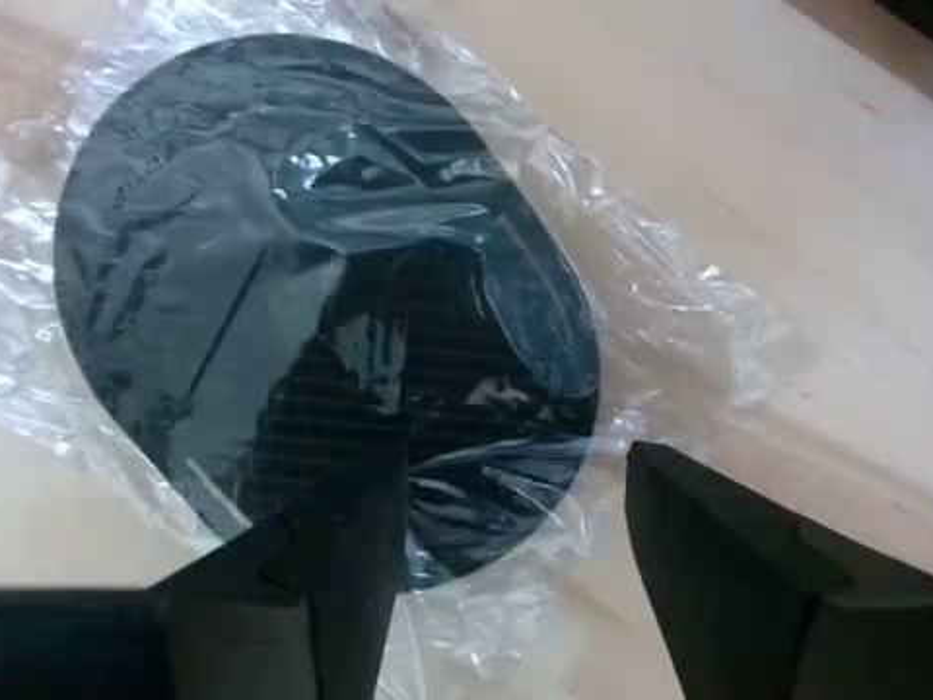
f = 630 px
<question>The plastic-wrapped black disc relative to the end effector axis, up/down, as seen from the wrist camera in millimeters?</question>
<answer>29 mm up.</answer>
